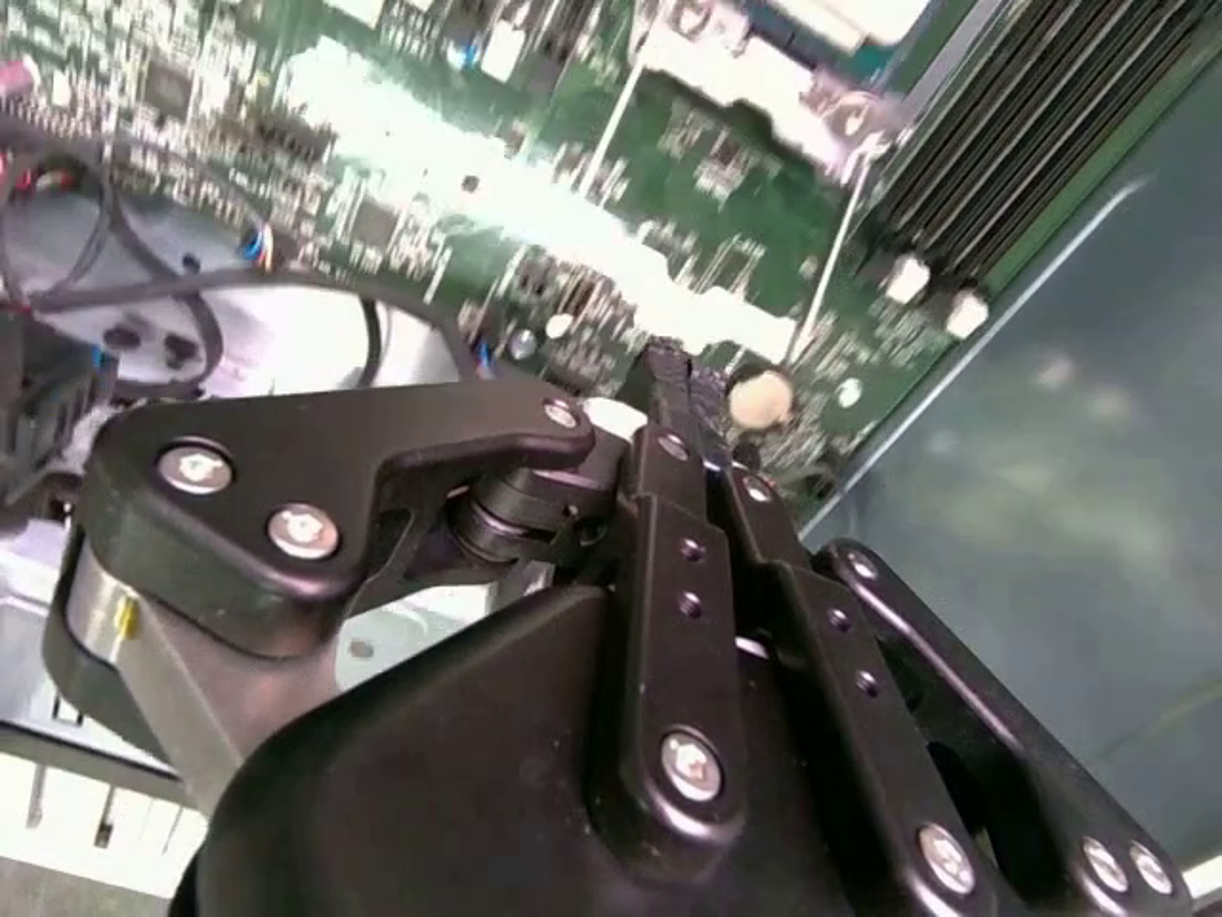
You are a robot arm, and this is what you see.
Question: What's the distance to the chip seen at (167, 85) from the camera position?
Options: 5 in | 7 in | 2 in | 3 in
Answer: 7 in

